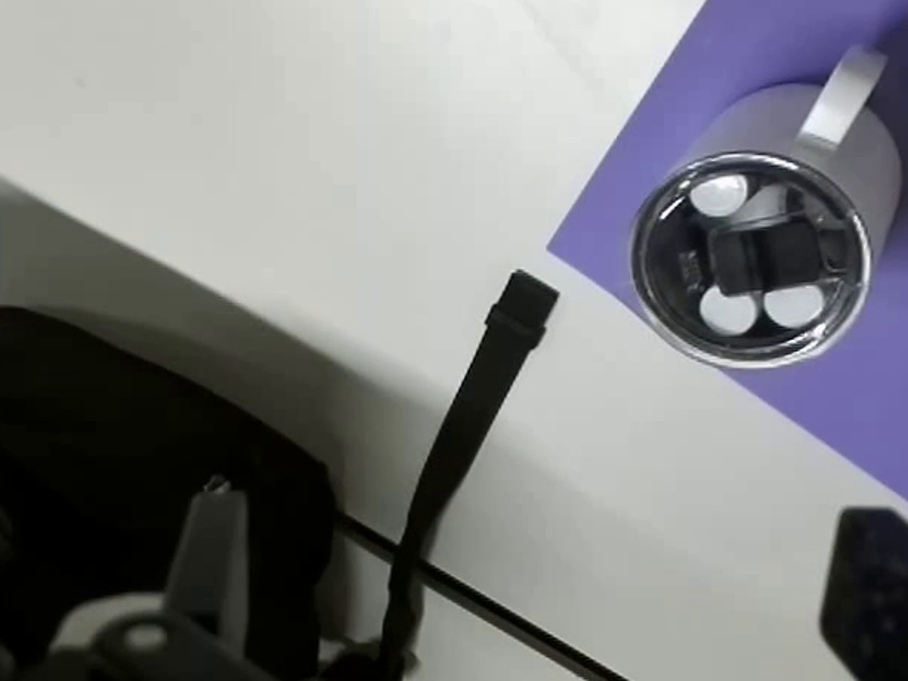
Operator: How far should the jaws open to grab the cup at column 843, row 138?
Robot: Approximately 7.6 centimetres.
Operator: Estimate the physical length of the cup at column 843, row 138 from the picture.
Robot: Approximately 11.5 centimetres.
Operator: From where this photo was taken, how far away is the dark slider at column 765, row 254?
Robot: Approximately 39.5 centimetres.
